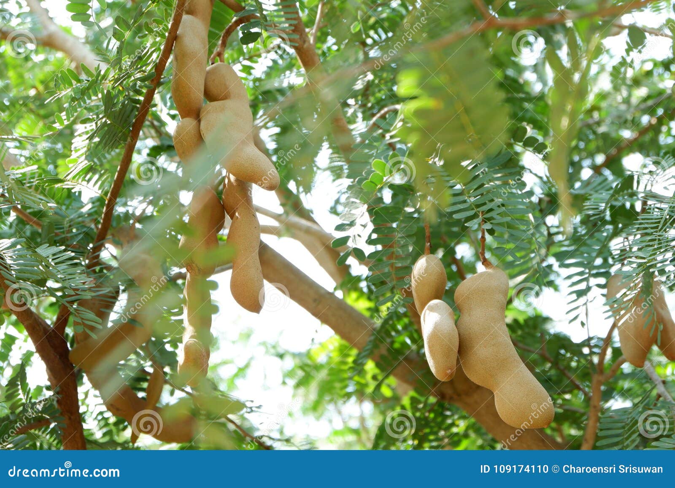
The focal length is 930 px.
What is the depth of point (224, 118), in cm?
48.6
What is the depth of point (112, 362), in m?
0.687
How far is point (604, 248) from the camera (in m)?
0.722
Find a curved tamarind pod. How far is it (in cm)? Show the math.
Location: (497, 351)
Endpoints: (468, 279), (528, 427)
Apparent size = sqrt((528 - 468)^2 + (427 - 279)^2) = 160 px
Real size: about 8.5 cm
Depth = focal length * real size / apparent size = 930 * 8.5 / 160 = 49.4 cm
